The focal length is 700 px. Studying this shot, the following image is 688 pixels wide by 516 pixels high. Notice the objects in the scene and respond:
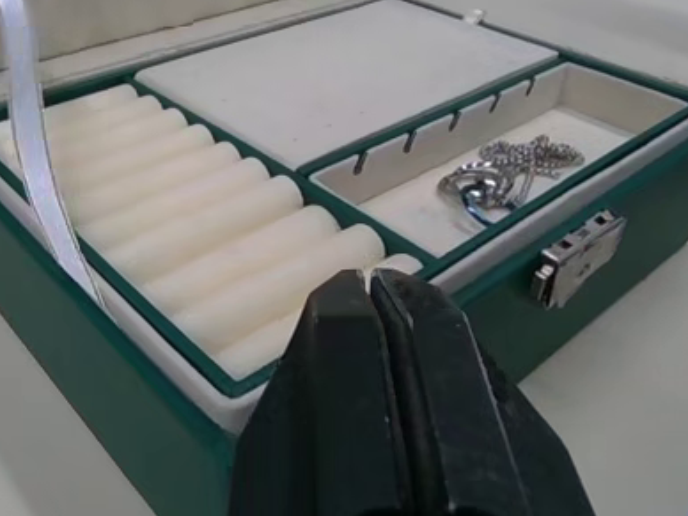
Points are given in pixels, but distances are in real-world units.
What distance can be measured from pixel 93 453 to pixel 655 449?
0.492 feet

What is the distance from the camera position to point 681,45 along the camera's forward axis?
0.451 meters

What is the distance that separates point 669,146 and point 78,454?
0.644ft

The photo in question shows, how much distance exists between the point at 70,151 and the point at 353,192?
8.9 centimetres

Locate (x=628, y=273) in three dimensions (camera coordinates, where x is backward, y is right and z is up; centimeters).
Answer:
(-23.9, 9.5, -0.5)

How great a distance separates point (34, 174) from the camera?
0.554 ft

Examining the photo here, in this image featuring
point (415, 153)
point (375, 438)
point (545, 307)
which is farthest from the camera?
point (415, 153)

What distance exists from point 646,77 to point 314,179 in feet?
0.456

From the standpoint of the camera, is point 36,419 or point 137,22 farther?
point 137,22

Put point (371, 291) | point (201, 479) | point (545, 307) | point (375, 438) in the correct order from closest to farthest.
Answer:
point (375, 438), point (371, 291), point (201, 479), point (545, 307)

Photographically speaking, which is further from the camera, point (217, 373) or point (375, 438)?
point (217, 373)

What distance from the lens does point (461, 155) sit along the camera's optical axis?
0.251 meters

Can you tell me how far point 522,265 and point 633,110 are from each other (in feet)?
0.402

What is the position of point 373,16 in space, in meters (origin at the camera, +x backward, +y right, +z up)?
(-0.308, 0.013, 0.107)

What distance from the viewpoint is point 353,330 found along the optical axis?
0.075m

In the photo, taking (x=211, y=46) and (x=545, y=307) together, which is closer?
(x=545, y=307)

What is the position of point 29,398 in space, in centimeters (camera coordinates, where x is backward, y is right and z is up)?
(-19.6, -8.9, -4.0)

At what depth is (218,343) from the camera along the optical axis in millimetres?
151

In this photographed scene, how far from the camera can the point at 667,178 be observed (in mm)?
221

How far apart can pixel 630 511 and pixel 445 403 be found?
0.138 m

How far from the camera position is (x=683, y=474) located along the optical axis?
19.0 cm

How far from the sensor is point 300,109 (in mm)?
236

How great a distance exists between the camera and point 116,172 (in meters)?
0.204
